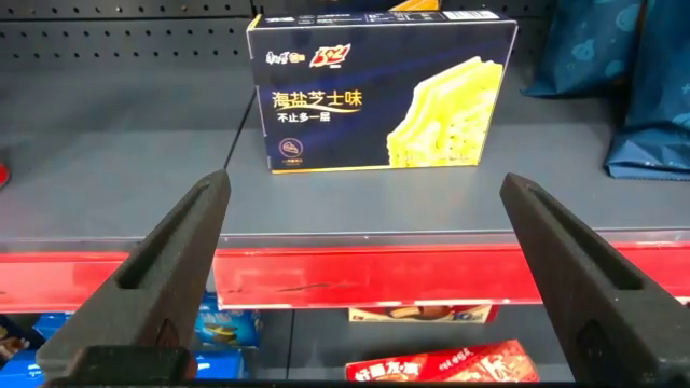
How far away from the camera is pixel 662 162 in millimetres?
240

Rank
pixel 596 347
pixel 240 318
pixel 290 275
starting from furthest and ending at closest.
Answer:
pixel 240 318 > pixel 290 275 > pixel 596 347

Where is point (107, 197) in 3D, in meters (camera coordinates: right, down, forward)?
(-0.167, 0.003, 0.247)

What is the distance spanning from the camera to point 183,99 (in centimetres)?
35.9

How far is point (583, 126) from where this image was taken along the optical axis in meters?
0.303

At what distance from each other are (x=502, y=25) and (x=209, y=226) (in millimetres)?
194

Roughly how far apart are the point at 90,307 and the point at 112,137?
29.4 centimetres

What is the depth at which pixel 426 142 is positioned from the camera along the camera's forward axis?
0.248 metres

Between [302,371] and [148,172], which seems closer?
[148,172]

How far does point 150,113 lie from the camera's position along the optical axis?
33.9 centimetres

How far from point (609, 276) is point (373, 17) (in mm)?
183

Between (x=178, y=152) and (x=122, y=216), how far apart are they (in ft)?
0.245

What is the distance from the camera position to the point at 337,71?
0.699 ft

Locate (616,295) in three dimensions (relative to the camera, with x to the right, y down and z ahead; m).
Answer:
(0.057, 0.022, 0.073)

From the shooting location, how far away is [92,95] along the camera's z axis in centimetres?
36.9

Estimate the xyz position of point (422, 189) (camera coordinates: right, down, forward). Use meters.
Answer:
(0.054, -0.003, 0.243)

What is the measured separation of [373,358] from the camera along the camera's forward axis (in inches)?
21.66

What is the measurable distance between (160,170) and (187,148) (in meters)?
0.032

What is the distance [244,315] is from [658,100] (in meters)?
0.505

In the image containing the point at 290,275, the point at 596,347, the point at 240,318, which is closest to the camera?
the point at 596,347

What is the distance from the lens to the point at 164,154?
28.7 centimetres

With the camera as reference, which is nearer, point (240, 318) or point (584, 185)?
point (584, 185)

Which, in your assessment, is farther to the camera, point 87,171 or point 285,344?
point 285,344
